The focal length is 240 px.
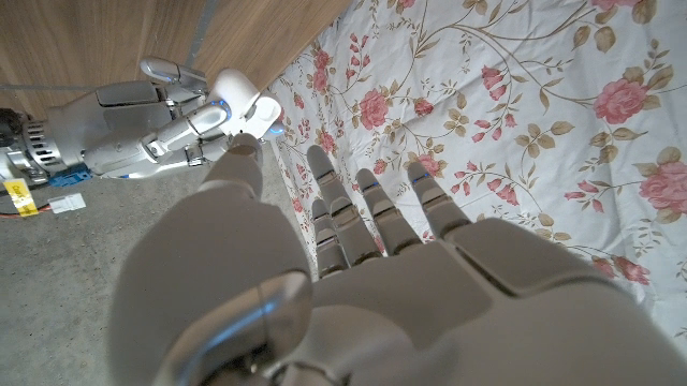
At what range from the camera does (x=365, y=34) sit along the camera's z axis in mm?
527

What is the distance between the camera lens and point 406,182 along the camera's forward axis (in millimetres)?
559

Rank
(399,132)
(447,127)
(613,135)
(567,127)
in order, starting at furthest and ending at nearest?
(399,132) → (447,127) → (567,127) → (613,135)

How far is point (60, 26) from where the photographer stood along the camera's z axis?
0.35m

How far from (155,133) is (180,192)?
0.68m

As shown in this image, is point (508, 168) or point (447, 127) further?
point (447, 127)

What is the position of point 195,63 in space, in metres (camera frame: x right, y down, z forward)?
(-0.318, -0.278, 0.537)

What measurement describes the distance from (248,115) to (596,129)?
1.476 ft

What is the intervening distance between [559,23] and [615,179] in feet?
0.69

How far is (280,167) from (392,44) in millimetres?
572

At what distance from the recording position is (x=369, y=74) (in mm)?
550

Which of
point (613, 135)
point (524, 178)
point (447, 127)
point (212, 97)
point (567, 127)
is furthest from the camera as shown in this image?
point (447, 127)

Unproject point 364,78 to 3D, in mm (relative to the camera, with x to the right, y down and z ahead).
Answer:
(63, -258, 562)

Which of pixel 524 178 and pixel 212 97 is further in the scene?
pixel 524 178

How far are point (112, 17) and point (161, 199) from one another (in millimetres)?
501

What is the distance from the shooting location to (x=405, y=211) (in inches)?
22.97

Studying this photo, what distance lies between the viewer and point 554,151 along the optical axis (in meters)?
0.37

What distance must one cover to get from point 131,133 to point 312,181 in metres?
0.61

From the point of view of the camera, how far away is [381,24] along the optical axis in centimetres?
49.6

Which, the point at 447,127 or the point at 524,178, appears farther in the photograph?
the point at 447,127

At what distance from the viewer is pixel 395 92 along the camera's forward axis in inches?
20.62

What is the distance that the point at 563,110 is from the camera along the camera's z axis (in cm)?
34.7

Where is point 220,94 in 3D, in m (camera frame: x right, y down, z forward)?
(-0.095, -0.077, 0.194)
